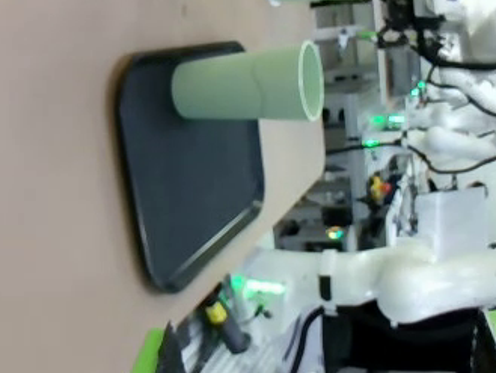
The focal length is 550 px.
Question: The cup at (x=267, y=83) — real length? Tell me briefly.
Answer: 0.175 m.

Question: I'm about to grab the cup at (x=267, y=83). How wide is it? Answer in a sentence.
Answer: My estimate is 0.071 m.

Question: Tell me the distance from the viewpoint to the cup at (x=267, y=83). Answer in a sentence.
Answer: I'd estimate 0.573 m.

